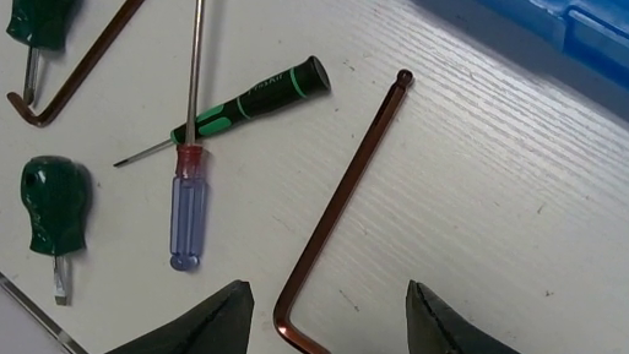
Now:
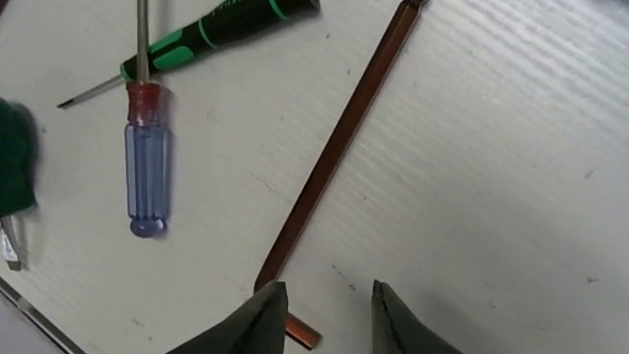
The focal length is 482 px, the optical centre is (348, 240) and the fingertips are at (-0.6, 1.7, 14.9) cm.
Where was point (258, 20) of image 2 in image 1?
[283, 97]
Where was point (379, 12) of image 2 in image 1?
[375, 92]
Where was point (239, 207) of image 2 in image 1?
[262, 244]
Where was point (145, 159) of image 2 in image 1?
[187, 205]
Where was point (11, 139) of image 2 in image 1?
[74, 191]
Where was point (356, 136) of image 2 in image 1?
[358, 185]
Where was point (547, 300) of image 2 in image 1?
[515, 312]
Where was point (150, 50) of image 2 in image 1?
[196, 120]
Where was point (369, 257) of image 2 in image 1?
[370, 283]
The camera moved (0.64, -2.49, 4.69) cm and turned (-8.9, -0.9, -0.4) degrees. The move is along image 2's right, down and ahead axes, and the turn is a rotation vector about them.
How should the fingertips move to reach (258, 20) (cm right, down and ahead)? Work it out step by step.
Match in image 1: (283, 97)
Lens distortion: small
Without the rotation = (283, 97) rotated by (8.9, 0.9, 0.4) degrees = (288, 11)
Parallax in x = 288 - 258 = 30 px
Pixels from centre = 288 - 348 = -60 px
Depth = (focal length × move right - pixels from centre × move ahead) / parallax = (482 × 0.64 - (-60) × 4.69) / 30 = (308.48 - (-281.4)) / 30 = 589.88 / 30 = 19.7 cm
Right of the camera = (x - centre x) × depth / focal length = (258 - 348) × 19.7 / 482 = -3.7 cm
Down from the camera = (y - centre y) × depth / focal length = (20 - 240) × 19.7 / 482 = -9.0 cm
From the fingertips = (right, down, depth) - fingertips = (-3.7, -9.0, 19.7) - (-0.6, 1.7, 14.9) = (-3.1, -10.7, 4.8) cm
If I closed now, would that point be between the fingertips? no
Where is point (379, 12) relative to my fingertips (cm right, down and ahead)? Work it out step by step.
Match in image 1: (375, 92)
Lens distortion: small
Without the rotation = (375, 92) rotated by (8.9, 0.9, 0.4) degrees = (386, 5)
Parallax in x = 386 - 379 = 7 px, too small to triangulate
Depth by eye ≈ 18.7 cm
Right of the camera = (x - centre x) × depth / focal length = (379 - 348) × 18.7 / 482 = 1.2 cm
Down from the camera = (y - centre y) × depth / focal length = (12 - 240) × 18.7 / 482 = -8.8 cm
From the fingertips = (right, down, depth) - fingertips = (1.2, -8.8, 18.7) - (-0.6, 1.7, 14.9) = (1.8, -10.5, 3.8) cm
If I closed now, would that point be between the fingertips? no
